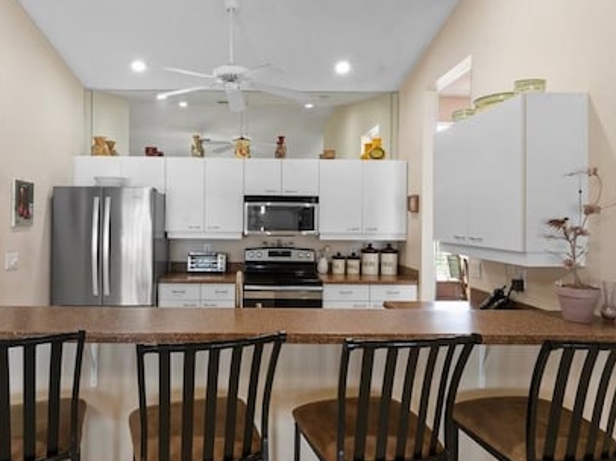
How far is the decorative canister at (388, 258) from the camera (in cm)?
457.8
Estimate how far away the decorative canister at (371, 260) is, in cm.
458.2
